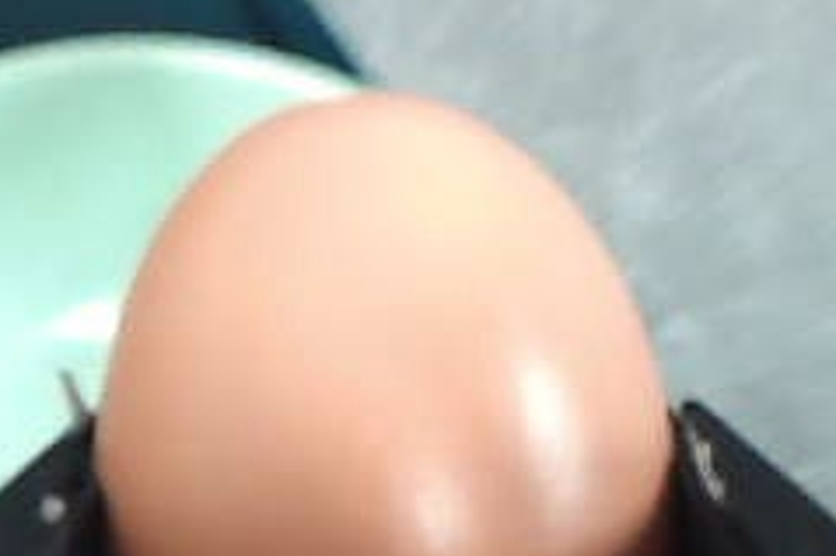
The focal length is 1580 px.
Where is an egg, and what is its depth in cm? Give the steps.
Location: (386, 428)
Edges: (106, 501), (666, 501)
Apparent span = 666 - 106 = 560 px
Actual span: about 3.9 cm
Depth = focal length * actual span / apparent span = 1580 * 3.9 / 560 = 11.0 cm
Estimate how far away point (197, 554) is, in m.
0.10
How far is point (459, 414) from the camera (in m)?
0.10
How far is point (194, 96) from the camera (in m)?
0.24
